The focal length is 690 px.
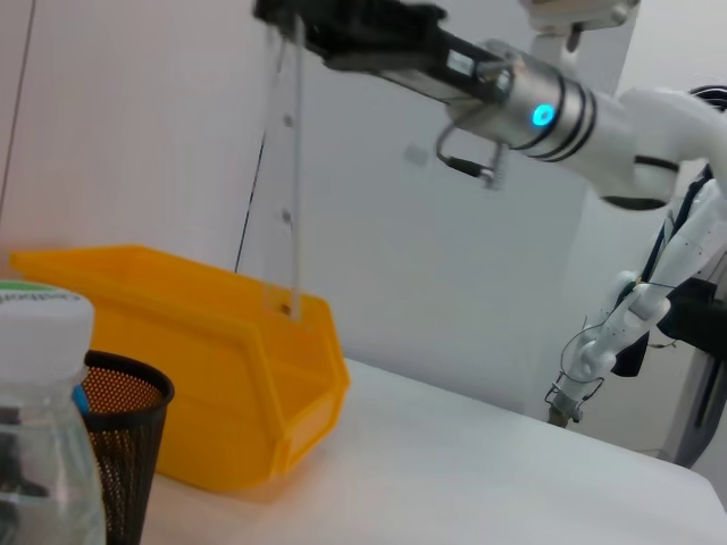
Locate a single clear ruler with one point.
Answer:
(292,169)

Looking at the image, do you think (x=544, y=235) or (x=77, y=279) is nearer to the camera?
(x=77, y=279)

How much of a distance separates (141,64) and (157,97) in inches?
1.59

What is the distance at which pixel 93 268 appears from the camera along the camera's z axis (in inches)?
20.86

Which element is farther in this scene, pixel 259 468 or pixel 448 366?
pixel 448 366

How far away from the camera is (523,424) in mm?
743

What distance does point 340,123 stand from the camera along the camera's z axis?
0.855 meters

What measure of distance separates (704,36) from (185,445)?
2453mm

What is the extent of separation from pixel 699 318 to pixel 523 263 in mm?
1242

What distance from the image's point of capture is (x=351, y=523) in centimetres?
45.9

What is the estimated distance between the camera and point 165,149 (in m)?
0.689

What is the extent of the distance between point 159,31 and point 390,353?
1.474 ft

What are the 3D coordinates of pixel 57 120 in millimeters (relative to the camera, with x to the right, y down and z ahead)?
(-232, -120, 543)

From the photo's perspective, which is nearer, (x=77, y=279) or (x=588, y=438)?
(x=77, y=279)

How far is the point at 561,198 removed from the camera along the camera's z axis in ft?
2.594

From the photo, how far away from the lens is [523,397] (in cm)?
82.2

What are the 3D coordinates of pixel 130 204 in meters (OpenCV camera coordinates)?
(-0.215, -0.067, 0.660)

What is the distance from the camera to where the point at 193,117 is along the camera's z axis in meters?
0.723
